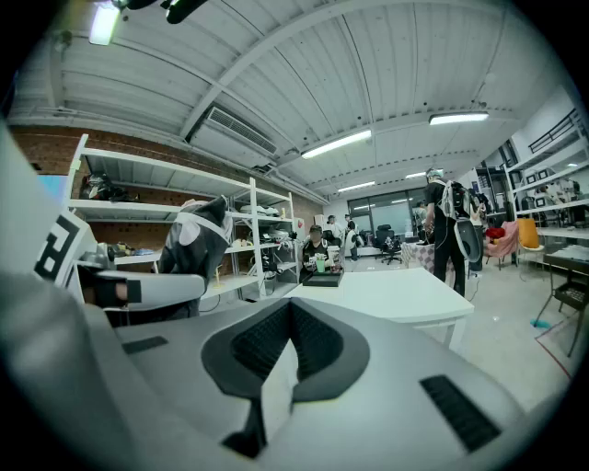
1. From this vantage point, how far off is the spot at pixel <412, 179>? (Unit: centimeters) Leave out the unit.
408
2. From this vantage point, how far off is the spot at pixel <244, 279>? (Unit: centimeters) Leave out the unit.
177
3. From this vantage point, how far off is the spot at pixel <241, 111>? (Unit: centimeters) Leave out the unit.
157
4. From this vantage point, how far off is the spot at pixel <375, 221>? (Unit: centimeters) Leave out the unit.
488
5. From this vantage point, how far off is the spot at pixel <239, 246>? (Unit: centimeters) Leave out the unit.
172
